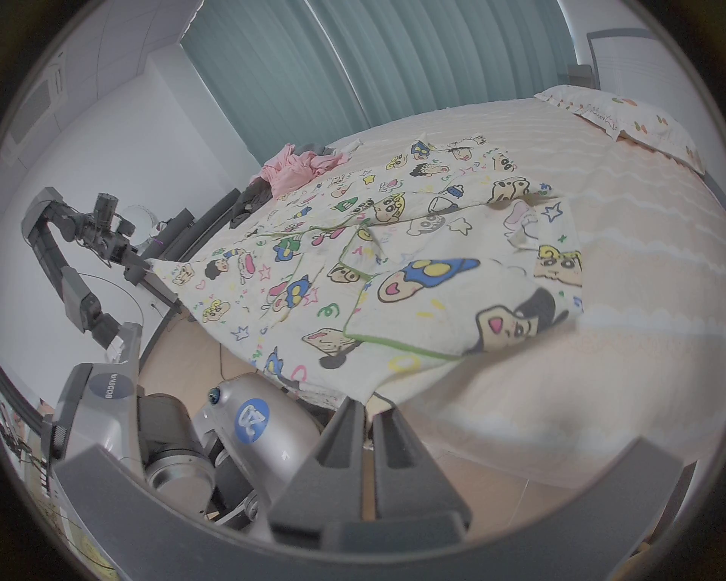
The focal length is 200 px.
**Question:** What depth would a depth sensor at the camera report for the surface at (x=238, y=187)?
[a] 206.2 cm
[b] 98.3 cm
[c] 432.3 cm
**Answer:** [a]

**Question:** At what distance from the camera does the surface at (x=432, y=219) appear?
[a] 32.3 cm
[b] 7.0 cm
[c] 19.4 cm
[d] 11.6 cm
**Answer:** [c]

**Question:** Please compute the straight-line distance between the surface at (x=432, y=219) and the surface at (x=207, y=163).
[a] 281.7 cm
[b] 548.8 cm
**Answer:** [a]

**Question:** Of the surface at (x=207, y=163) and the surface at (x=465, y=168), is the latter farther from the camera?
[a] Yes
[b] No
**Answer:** [b]

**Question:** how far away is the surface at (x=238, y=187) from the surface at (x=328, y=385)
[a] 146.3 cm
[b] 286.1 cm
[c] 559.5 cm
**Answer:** [b]

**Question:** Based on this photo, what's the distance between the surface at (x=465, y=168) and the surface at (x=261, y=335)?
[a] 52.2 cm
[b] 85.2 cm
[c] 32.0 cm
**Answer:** [c]

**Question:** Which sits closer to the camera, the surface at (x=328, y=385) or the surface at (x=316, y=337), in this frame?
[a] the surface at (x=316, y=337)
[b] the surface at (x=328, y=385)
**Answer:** [b]

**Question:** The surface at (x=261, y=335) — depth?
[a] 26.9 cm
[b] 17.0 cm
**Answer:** [b]

